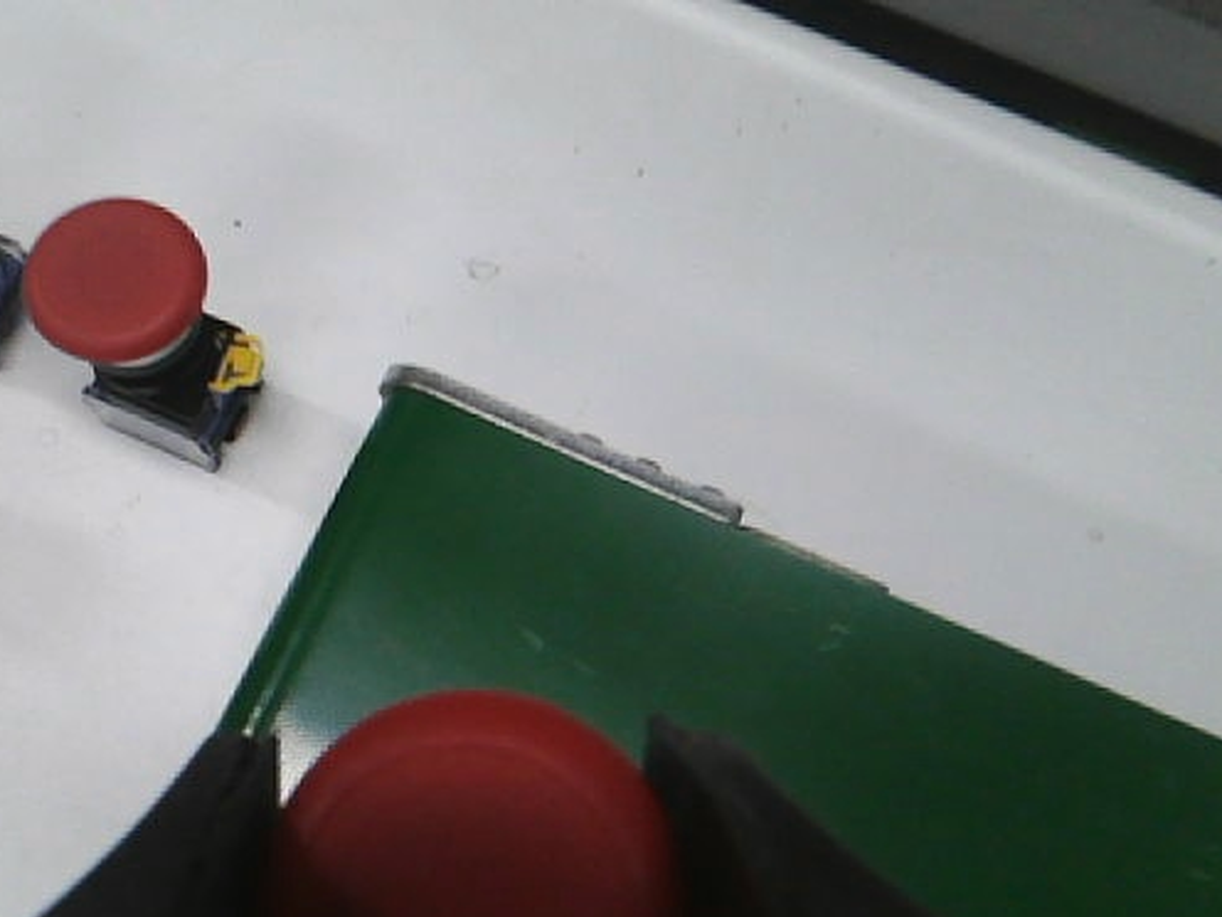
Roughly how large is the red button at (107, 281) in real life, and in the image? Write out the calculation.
Real size ≈ 3.7 cm
Edge pixels: (25, 281), (205, 281)
Size in the image = 205 - 25 = 180 px
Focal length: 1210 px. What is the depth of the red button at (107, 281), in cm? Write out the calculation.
Depth = focal length × real size / size in the image = 1210 × 3.7 / 180 = 24.9 cm
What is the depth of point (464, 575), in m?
0.24
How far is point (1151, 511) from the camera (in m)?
0.33
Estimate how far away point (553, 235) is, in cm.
34.3
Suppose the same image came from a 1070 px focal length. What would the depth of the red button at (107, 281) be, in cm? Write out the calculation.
Depth = focal length × real size / size in the image = 1070 × 3.7 / 180 = 22.0 cm
